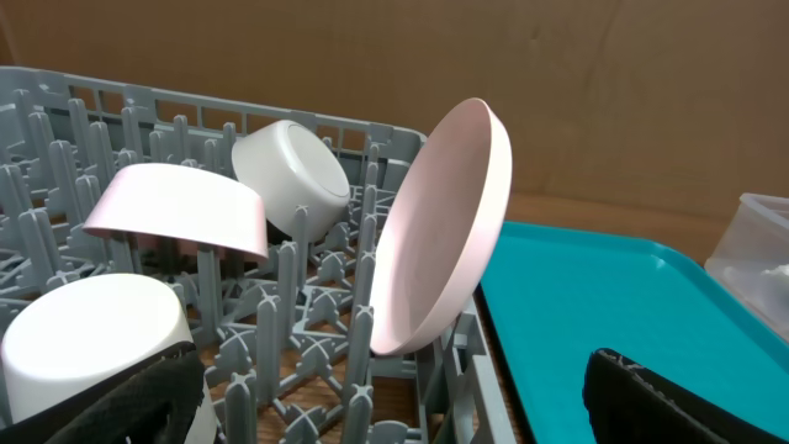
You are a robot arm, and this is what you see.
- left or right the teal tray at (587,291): right
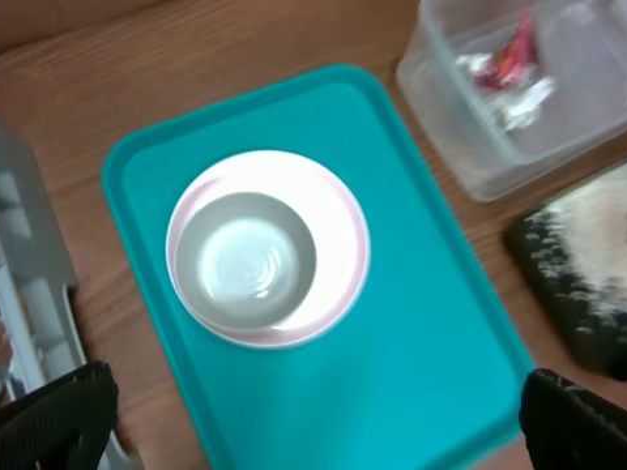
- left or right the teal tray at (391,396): right
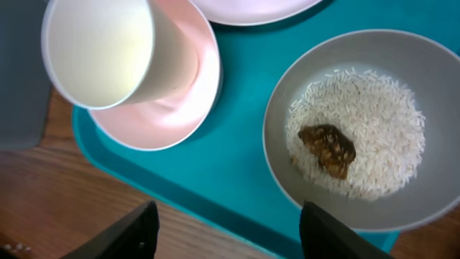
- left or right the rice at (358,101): right
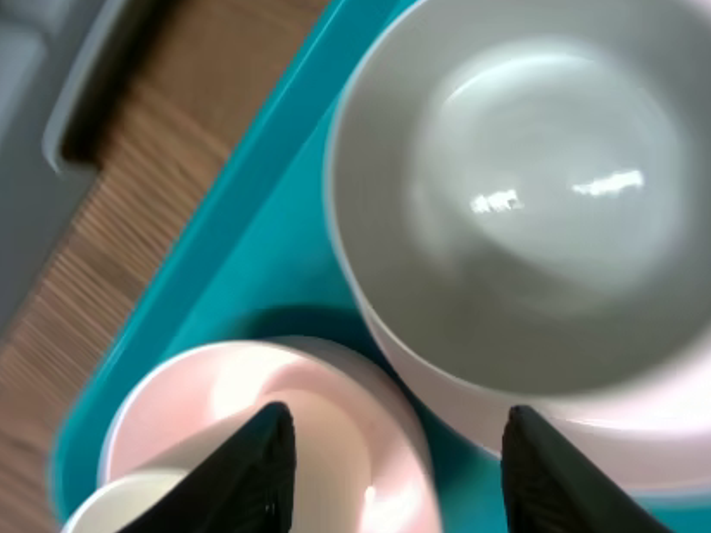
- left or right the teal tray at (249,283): left
